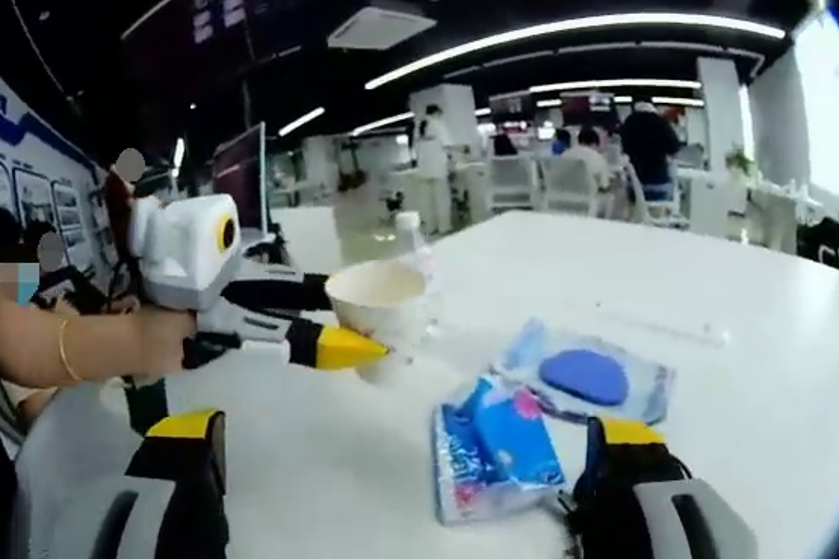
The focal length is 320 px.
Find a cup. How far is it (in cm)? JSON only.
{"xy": [375, 295], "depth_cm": 25.4}
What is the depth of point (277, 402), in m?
0.364
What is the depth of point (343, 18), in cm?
233.9
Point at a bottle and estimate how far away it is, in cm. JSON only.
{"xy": [419, 248], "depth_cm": 43.3}
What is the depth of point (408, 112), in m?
5.358
